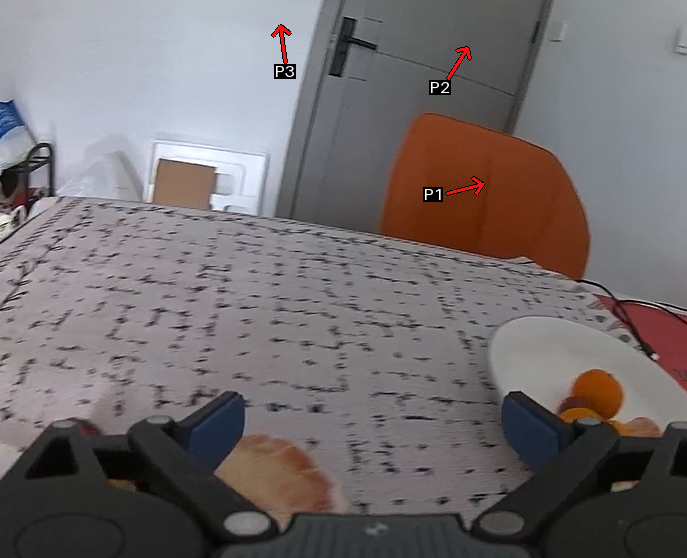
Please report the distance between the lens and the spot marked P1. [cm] ~79.9 centimeters.
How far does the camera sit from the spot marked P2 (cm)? ~149.3 centimeters.
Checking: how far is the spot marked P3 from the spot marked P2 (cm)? ~72.6 centimeters.
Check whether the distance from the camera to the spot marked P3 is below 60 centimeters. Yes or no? No.
